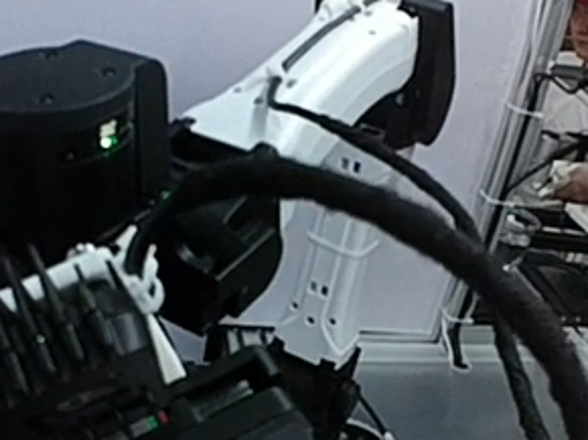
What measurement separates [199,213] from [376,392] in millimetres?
554

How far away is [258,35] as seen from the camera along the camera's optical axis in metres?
0.67

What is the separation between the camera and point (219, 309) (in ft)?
0.88

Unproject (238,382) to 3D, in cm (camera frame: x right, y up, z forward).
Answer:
(-1.5, -4.4, 18.3)

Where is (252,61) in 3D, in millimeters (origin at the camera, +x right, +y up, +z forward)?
(-42, 161, 684)

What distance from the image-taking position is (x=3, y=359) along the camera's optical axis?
0.342ft

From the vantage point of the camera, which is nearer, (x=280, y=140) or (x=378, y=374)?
(x=280, y=140)

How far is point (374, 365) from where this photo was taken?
0.81 m

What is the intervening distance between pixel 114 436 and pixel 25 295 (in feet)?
0.21

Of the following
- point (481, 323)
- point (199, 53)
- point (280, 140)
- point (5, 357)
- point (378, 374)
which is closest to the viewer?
point (5, 357)

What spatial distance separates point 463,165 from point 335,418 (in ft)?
1.17

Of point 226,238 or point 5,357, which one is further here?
point 226,238

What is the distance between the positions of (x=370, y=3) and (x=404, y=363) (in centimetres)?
52.3

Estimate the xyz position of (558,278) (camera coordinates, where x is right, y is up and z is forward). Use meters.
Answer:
(0.486, -0.102, 1.186)

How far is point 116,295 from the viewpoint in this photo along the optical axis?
0.383ft

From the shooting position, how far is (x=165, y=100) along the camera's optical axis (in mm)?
236

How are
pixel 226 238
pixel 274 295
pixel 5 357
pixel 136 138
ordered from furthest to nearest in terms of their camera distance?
pixel 274 295
pixel 226 238
pixel 136 138
pixel 5 357

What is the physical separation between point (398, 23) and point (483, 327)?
0.62 meters

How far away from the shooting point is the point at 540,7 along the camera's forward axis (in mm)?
697

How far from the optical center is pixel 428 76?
444mm

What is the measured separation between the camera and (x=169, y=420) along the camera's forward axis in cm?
16.8

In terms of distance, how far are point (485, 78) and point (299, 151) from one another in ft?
1.56

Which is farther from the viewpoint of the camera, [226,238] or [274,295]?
[274,295]
